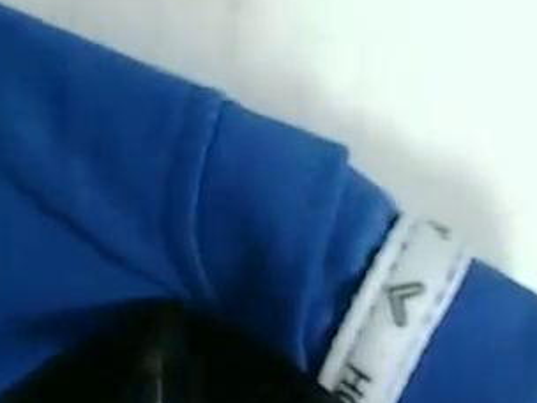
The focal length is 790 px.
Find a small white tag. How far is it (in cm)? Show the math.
Pixel: (410, 285)
Opposite edges: (355, 298), (430, 338)
Apparent size = √((430 - 355)² + (338 - 298)²) = 85 px
True size ≈ 1.2 cm
Depth = focal length · true size / apparent size = 790 · 1.2 / 85 = 11.2 cm
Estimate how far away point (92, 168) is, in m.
0.110
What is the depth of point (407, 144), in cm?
11.1
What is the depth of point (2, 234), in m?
0.116
